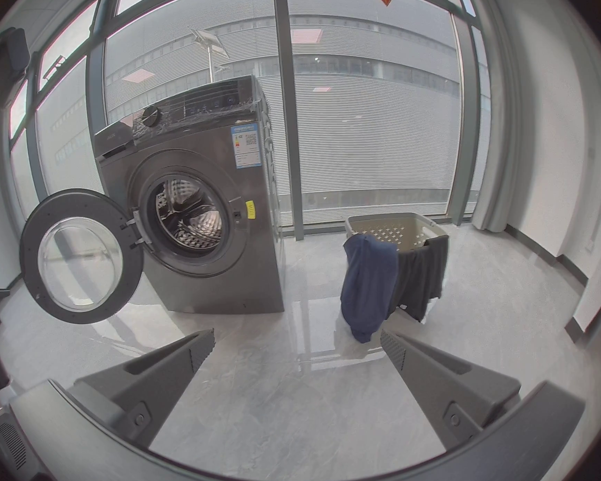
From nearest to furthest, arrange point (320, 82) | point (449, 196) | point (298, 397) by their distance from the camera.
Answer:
point (298, 397) → point (320, 82) → point (449, 196)

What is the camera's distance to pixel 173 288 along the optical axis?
652mm

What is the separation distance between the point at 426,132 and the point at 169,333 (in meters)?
2.103

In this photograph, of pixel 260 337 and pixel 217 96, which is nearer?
pixel 217 96

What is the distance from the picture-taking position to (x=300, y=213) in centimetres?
121.4

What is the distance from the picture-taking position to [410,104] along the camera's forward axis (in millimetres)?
1024

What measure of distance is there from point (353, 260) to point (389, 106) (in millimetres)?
1219

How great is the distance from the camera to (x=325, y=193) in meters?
1.333

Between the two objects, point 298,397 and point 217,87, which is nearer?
point 217,87

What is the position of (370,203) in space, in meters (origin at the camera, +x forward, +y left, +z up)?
(1.405, -0.568, 0.296)

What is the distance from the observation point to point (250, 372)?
20.93 inches

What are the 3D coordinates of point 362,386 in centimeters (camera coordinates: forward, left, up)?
(47.1, -20.6, -47.1)

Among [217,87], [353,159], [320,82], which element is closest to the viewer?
[217,87]

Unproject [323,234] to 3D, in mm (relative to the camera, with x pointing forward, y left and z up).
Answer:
(1383, -175, 50)

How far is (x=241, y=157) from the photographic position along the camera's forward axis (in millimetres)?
434

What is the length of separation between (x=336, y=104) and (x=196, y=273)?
128.0 cm

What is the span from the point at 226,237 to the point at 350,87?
1.237 m

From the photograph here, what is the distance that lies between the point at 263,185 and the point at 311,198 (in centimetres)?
89.7

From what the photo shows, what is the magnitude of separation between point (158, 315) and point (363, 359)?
0.957 m

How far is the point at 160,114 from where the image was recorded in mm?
342

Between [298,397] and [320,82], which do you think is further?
[320,82]

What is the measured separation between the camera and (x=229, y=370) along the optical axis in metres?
0.532

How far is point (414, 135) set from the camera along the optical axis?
3.765 feet
